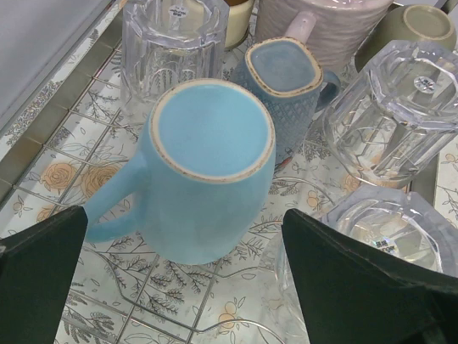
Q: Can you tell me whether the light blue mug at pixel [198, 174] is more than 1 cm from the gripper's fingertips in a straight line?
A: Yes.
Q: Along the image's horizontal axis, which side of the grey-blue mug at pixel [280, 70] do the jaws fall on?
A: left
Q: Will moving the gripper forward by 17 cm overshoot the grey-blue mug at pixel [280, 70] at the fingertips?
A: Yes.
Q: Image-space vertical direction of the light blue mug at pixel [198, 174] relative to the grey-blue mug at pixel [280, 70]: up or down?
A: down
